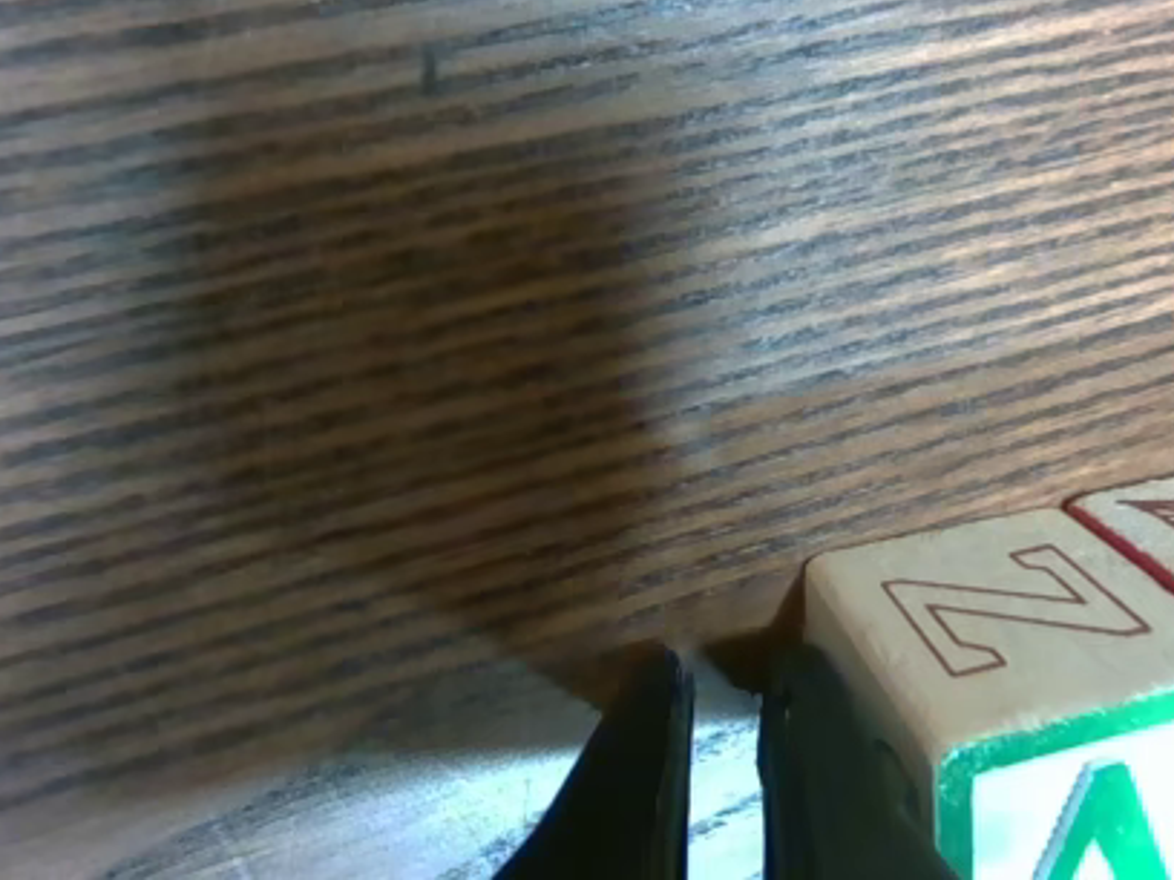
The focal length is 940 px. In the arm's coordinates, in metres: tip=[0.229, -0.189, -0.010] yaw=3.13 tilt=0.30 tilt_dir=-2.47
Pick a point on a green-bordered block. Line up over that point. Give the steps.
Green-bordered block: at (1060, 694)
Spot straight below the gripper: (702, 682)
Offset right in the image ≈ 0.022 m
Offset up in the image ≈ 0.013 m
Image right, in the arm's axes = (cos(yaw), sin(yaw)) = (cos(3.13), sin(3.13)) = (-1.000, 0.012)
Image up, in the arm's axes = (-sin(yaw), cos(yaw)) = (-0.012, -1.000)
Move = offset right × image right + offset up × image up = 0.022 × (-1.000, 0.012) + 0.013 × (-0.012, -1.000) = (-0.022, -0.013) m
New position = tip + move = (0.229, -0.189) + (-0.022, -0.013) = (0.207, -0.202) m
Length of the move = √((-0.022)² + (-0.013)²) = 0.026 m
Already lined up (within 0.02 m)? 0.026 ≥ 0.02, so no
